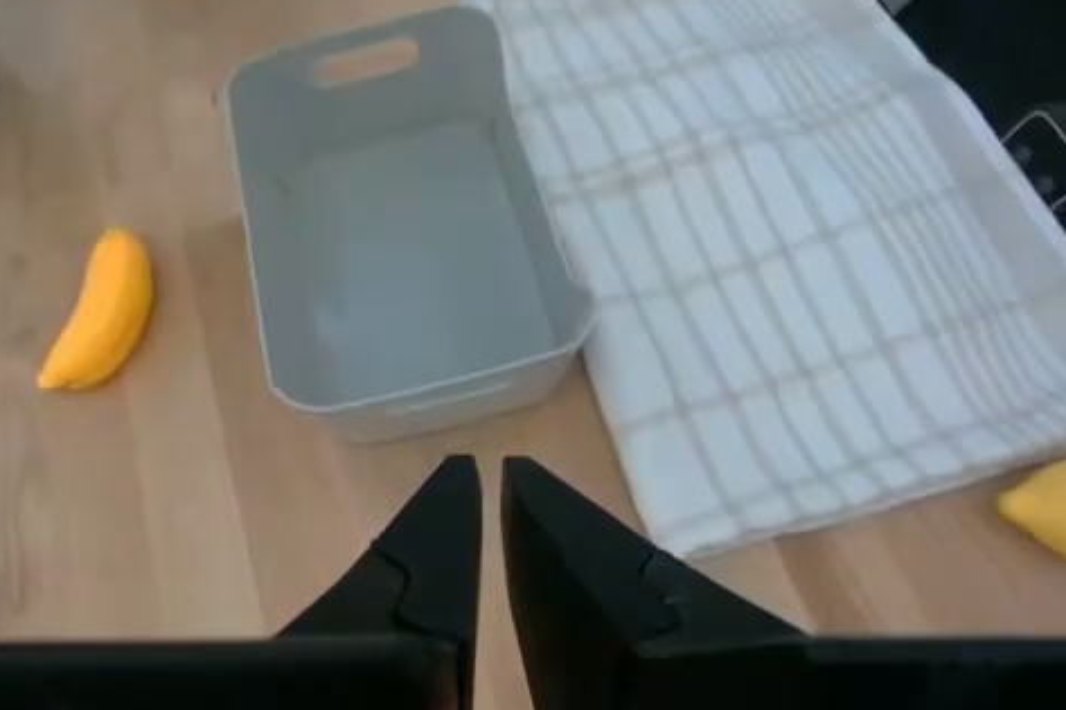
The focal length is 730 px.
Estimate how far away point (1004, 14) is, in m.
0.42
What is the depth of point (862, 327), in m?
0.34
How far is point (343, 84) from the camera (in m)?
0.38
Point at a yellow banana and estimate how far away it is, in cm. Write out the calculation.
Position in the image: (102, 330)
Opposite edges: (75, 389), (139, 240)
Apparent span = sqrt((139 - 75)^2 + (389 - 240)^2) = 162 px
Physical span: about 8.6 cm
Depth = focal length * physical span / apparent span = 730 * 8.6 / 162 = 38.8 cm
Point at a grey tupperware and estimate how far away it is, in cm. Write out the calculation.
Position in the image: (424, 305)
Opposite edges: (352, 33), (452, 424)
Apparent span = sqrt((452 - 352)^2 + (424 - 33)^2) = 404 px
Physical span: about 20.2 cm
Depth = focal length * physical span / apparent span = 730 * 20.2 / 404 = 36.5 cm
